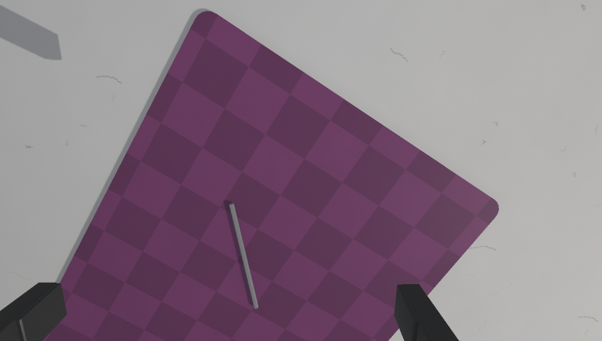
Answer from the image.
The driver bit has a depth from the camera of 9 in.
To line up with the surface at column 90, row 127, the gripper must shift left.
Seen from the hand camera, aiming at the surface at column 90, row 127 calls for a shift up.
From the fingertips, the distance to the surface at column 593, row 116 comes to 9 in.
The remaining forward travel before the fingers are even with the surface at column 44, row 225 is 4 in.
